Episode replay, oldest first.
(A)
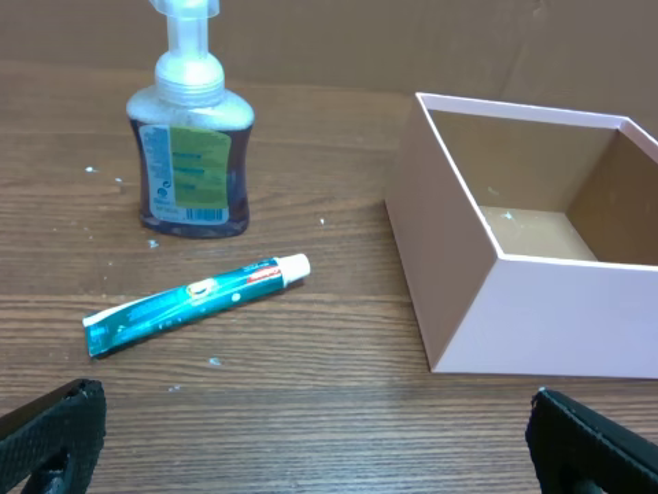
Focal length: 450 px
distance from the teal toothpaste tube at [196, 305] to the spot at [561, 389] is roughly 24 cm
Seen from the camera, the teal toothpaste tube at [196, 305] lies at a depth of 28 cm.
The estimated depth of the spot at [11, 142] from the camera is 39 cm.
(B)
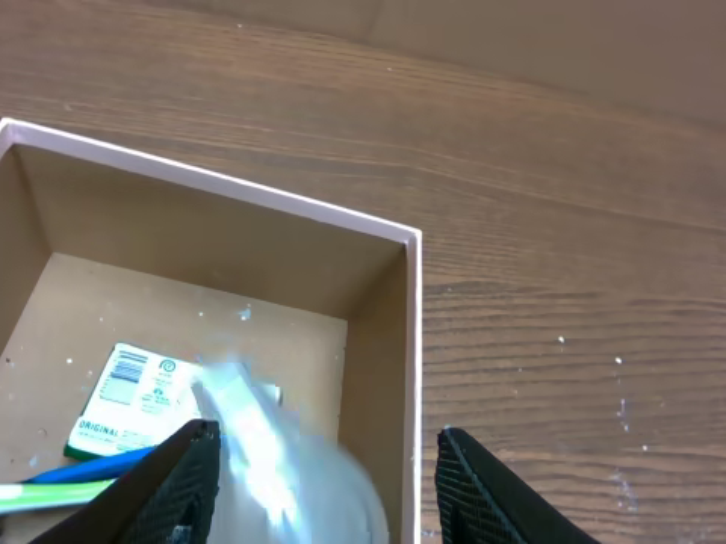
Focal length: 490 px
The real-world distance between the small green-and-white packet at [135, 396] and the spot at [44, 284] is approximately 10 cm.
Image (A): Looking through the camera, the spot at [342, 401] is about 26 cm away.
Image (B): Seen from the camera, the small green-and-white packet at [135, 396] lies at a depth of 22 cm.
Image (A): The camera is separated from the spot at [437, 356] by 27 cm.
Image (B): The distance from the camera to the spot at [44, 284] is 26 cm.
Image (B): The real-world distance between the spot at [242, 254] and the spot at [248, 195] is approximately 5 cm.
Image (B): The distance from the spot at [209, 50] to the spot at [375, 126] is 15 cm.
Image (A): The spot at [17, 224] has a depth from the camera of 32 cm.
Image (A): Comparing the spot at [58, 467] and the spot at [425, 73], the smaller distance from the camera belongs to the spot at [58, 467].
